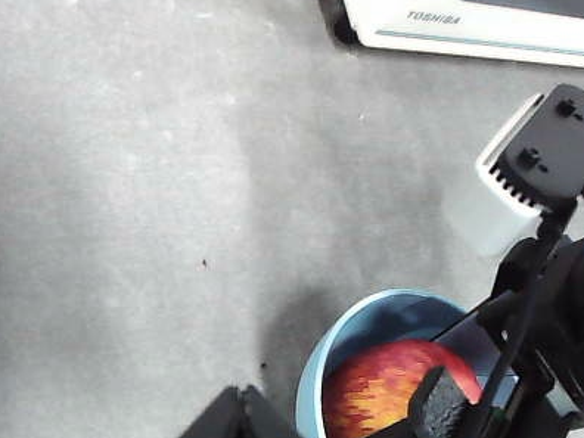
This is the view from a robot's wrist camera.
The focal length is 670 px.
the surface at (x=397, y=55) vs the apple near (x=390, y=391) farther:
surface at (x=397, y=55)
depth to the bowl near (x=348, y=345) (centimeters):
32.4
real distance the bowl near (x=348, y=345) to the apple near (x=390, y=391) (centimeters):
4.0
farther from viewpoint the surface at (x=406, y=263) vs the surface at (x=568, y=413):
surface at (x=406, y=263)
the surface at (x=397, y=55) to the surface at (x=568, y=413) dist (centimeters):
29.0
dist the surface at (x=406, y=263) to the surface at (x=367, y=211) (centimeters):
3.8
distance camera to the surface at (x=208, y=294) (centimeters):
33.5
deeper object, the surface at (x=367, y=211) vs the surface at (x=261, y=336):
surface at (x=367, y=211)
